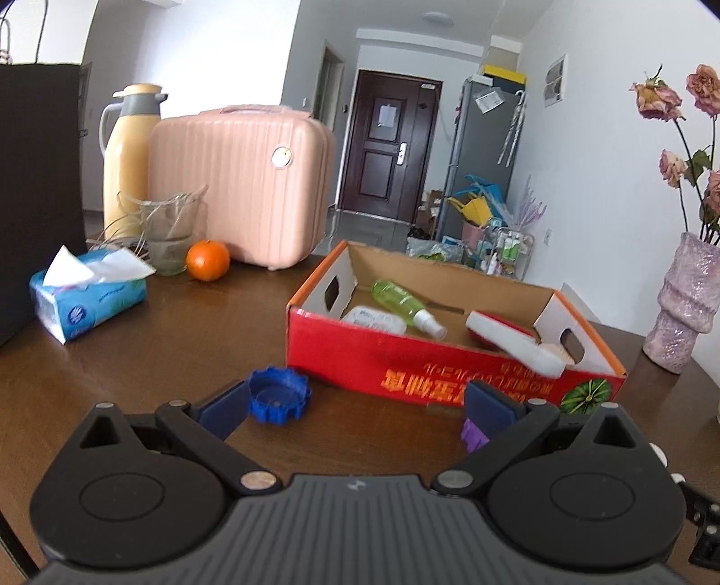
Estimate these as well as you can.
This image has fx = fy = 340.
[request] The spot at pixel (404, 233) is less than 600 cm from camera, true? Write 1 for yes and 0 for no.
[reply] 1
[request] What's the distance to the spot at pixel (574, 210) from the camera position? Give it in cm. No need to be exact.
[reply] Approximately 134 cm
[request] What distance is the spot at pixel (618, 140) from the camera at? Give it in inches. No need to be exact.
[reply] Approximately 36 in
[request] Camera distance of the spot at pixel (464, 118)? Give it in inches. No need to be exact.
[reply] Approximately 98 in
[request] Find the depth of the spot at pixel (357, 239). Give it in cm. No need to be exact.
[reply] Approximately 359 cm
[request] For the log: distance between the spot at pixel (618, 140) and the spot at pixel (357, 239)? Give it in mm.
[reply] Approximately 2861 mm
